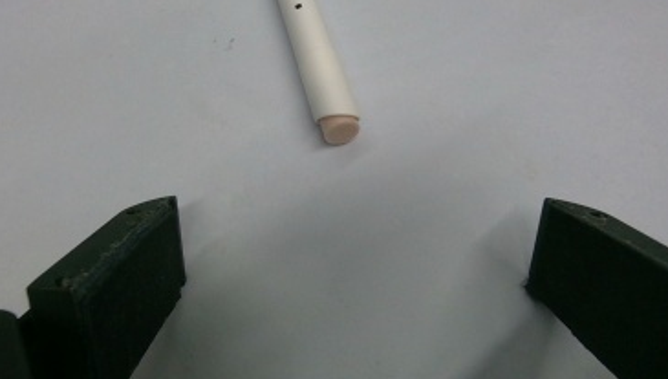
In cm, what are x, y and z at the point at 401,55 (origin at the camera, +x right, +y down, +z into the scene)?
(2.3, -4.6, 13.6)

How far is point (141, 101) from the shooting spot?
4.94 inches

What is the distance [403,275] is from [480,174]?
0.038m

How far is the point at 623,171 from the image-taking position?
0.384ft

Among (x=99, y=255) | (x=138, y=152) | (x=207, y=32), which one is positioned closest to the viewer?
(x=99, y=255)

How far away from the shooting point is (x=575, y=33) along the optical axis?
0.143 m

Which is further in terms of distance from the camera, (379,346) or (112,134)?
(112,134)

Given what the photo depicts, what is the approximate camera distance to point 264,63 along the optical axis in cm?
13.4

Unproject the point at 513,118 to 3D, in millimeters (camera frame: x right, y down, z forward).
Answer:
(56, -22, 125)

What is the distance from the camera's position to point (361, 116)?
12.5 centimetres

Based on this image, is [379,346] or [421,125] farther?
[421,125]

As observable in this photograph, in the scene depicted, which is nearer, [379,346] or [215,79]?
[379,346]

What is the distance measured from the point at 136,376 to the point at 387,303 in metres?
0.061

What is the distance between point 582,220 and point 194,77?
11.6 cm

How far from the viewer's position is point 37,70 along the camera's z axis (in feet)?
0.430

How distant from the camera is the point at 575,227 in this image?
76mm

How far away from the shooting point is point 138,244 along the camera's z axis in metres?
0.069

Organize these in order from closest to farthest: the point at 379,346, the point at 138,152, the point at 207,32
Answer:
the point at 379,346, the point at 138,152, the point at 207,32

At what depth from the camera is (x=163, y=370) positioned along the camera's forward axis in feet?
0.296

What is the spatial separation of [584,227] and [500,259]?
0.032 meters

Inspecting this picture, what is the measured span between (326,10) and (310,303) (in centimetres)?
10.6

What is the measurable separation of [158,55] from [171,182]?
0.052 m

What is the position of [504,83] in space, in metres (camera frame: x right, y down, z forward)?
(0.056, -0.035, 0.132)
